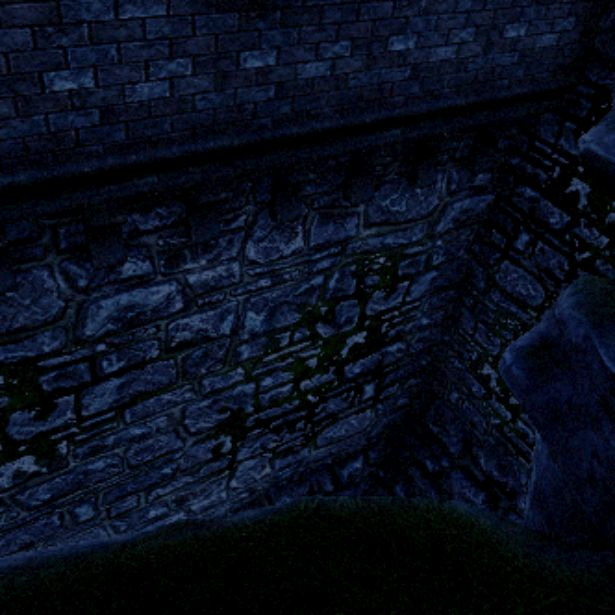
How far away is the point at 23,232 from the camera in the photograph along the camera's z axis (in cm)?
514

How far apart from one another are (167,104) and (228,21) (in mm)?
782

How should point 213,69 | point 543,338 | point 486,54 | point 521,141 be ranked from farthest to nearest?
point 521,141, point 486,54, point 213,69, point 543,338

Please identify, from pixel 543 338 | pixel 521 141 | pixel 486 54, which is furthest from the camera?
pixel 521 141

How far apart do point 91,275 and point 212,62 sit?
98.2 inches

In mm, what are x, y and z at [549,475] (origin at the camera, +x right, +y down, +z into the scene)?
(1848, 1279, 4682)

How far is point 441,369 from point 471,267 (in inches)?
90.0

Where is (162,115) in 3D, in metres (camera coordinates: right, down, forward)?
(-1.15, -1.52, 4.59)

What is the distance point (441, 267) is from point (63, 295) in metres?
5.71

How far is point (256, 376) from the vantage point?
8512mm

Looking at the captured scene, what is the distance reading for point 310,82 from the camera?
5.14 m

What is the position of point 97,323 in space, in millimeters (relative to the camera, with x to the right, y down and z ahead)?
(-2256, 160, 6271)

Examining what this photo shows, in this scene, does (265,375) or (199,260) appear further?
(265,375)

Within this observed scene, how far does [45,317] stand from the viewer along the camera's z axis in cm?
586

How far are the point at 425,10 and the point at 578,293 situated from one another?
290cm

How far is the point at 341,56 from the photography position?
16.9ft

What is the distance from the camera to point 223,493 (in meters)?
10.2

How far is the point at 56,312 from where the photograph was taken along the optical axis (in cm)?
589

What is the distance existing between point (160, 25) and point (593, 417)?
152 inches

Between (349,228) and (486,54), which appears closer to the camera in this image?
(486,54)

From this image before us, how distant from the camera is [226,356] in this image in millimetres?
7840

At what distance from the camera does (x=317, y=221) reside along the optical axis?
7.10m

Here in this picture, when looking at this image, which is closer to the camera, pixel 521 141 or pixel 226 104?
pixel 226 104
